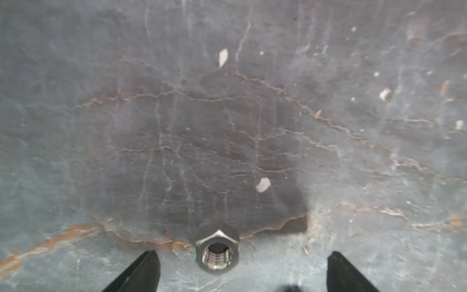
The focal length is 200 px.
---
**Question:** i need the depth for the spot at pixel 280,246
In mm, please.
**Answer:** 109 mm

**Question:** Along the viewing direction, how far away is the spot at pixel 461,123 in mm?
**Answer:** 99 mm

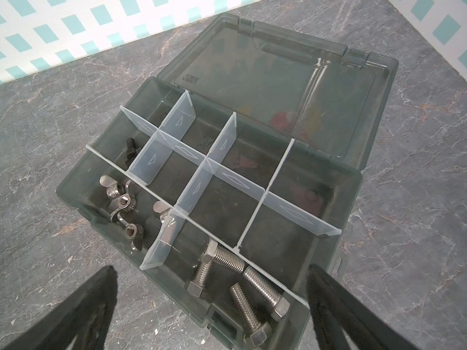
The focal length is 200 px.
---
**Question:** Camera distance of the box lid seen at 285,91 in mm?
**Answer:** 310 mm

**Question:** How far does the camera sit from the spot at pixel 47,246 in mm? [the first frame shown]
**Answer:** 102 mm

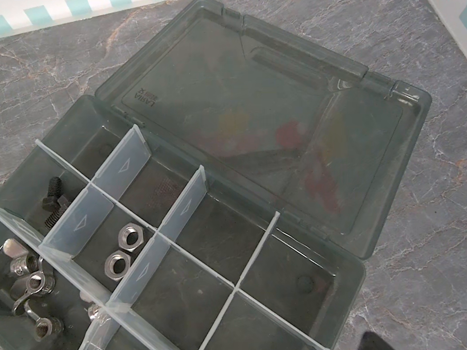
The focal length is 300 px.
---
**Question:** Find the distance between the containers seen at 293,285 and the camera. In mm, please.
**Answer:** 267 mm

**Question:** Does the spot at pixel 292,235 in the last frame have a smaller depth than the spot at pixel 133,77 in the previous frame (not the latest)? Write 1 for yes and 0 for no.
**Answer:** 1

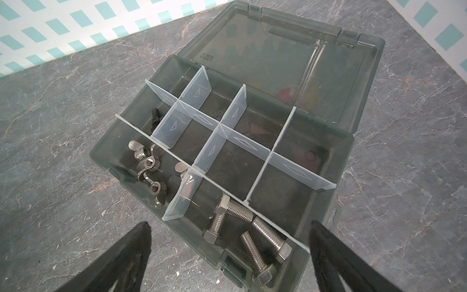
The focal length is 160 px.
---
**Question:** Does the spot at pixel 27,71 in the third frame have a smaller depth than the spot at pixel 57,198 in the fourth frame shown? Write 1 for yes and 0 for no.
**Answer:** 0

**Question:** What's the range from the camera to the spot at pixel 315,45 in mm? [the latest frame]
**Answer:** 301 mm

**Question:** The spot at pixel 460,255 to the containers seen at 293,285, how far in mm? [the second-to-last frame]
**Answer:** 152 mm

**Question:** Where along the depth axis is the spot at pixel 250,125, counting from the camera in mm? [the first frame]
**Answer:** 94 mm

